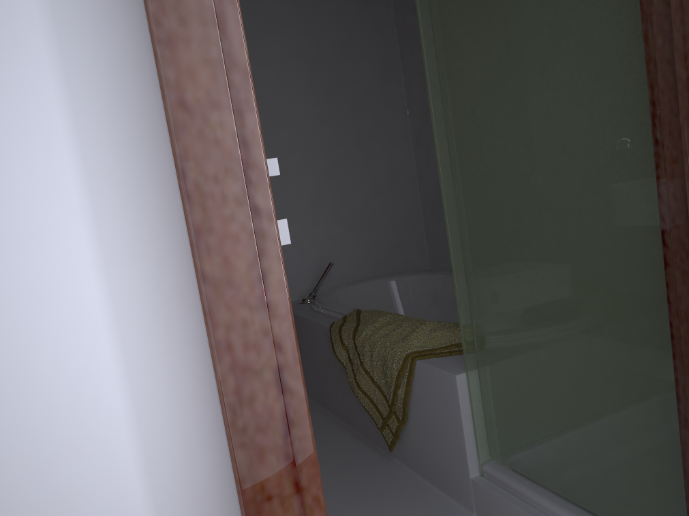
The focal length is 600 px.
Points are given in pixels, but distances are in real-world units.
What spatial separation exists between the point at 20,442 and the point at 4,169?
0.79 ft

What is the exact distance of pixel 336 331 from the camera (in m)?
2.54

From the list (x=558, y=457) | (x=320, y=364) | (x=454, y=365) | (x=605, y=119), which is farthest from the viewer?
(x=320, y=364)

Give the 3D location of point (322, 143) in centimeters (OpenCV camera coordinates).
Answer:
(-13, -66, 348)

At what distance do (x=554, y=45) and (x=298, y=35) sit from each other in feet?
7.71

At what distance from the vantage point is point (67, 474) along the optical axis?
551 mm

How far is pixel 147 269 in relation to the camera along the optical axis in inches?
22.5

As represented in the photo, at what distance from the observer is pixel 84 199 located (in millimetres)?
547

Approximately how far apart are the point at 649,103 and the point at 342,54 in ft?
8.89

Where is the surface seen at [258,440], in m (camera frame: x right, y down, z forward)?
(-0.08, 0.17, 0.57)

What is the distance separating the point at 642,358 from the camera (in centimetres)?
124

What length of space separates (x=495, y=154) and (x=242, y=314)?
3.70 ft

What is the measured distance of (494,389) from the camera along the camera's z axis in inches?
68.1

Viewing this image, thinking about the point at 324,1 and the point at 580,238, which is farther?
the point at 324,1

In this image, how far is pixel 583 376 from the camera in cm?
140

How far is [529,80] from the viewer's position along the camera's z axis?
137 cm

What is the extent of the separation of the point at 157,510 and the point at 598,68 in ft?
3.64

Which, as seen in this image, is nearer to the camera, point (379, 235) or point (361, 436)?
point (361, 436)

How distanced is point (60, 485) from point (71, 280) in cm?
19

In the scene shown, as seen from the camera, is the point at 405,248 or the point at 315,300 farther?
the point at 405,248

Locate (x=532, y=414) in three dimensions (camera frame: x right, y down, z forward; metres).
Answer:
(0.50, 0.42, 1.60)

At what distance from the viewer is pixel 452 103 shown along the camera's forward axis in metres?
1.65

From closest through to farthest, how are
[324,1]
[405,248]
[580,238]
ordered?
[580,238] < [324,1] < [405,248]
